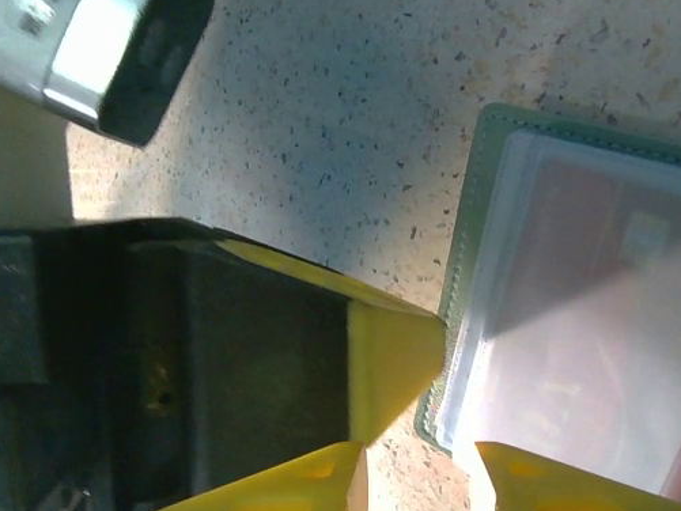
To move the card holder @ [613, 347] toward the middle of the image, do I slide it left or right?
Left

If the image were rotated by two quarter turns, would the card holder @ [613, 347] sit on the left or right?
Left

